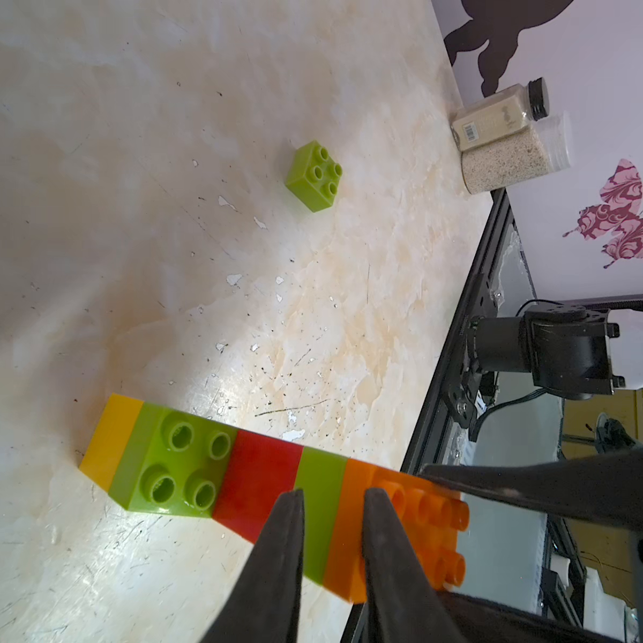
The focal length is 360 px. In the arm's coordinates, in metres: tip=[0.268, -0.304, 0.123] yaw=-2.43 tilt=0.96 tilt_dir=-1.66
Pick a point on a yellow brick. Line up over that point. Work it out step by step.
Yellow brick: at (109, 440)
Going straight down, the gripper lands at: (210, 465)
Offset right in the image ≈ -0.025 m
Offset up in the image ≈ 0.007 m
Image right, in the arm's axes = (cos(yaw), sin(yaw)) = (cos(-2.43), sin(-2.43)) = (-0.757, -0.653)
Image up, in the arm's axes = (-sin(yaw), cos(yaw)) = (0.653, -0.757)
Move = offset right * image right + offset up * image up = -0.025 * (-0.757, -0.653) + 0.007 * (0.653, -0.757) = (0.023, 0.011) m
New position = tip + move = (0.268, -0.304) + (0.023, 0.011) = (0.291, -0.293) m
Length of the move = sqrt(0.023^2 + 0.011^2) = 0.025 m
Lined up to begin with (within 0.02 m)? 0.025 >= 0.02, so no
